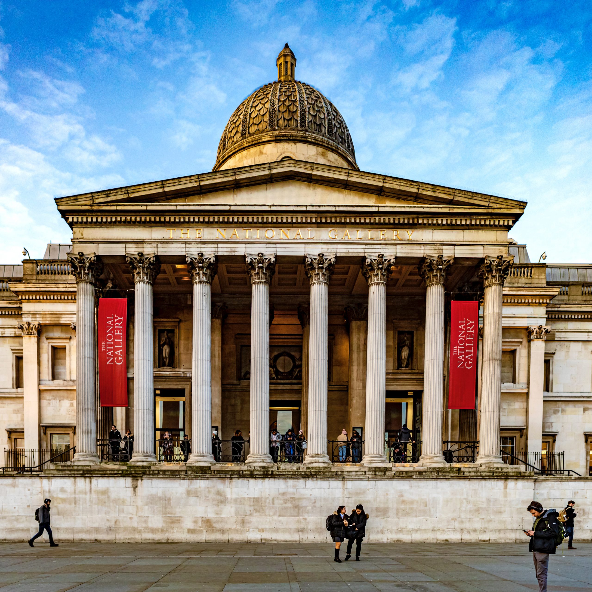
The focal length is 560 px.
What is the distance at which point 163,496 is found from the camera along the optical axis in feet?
75.2

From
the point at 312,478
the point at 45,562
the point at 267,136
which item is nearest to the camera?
the point at 45,562

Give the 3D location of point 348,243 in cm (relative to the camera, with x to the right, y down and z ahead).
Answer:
(234, -235, 2520)

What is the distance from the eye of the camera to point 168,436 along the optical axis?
2677 centimetres

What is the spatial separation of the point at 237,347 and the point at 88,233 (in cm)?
1075

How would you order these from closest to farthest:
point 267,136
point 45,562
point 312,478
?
1. point 45,562
2. point 312,478
3. point 267,136

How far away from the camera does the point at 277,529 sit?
2273 centimetres

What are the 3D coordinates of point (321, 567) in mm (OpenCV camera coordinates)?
(700, 7506, 15594)

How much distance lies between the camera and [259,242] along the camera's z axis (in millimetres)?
25156

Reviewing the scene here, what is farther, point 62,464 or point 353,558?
point 62,464

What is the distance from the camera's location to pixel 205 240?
2516 cm

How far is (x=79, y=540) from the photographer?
2266 centimetres

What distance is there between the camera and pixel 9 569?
612 inches

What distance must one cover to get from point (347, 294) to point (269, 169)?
938 cm

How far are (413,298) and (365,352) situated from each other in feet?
13.4

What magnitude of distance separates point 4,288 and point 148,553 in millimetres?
23232

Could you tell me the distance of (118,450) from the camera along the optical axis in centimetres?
2645

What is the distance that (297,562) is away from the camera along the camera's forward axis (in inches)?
647

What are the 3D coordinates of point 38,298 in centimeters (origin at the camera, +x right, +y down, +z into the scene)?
(-1544, 15, 3384)

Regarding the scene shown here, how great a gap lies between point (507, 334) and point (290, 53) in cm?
2365

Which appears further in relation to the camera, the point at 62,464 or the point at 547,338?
the point at 547,338

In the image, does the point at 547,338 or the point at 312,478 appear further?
the point at 547,338

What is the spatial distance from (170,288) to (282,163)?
32.8ft
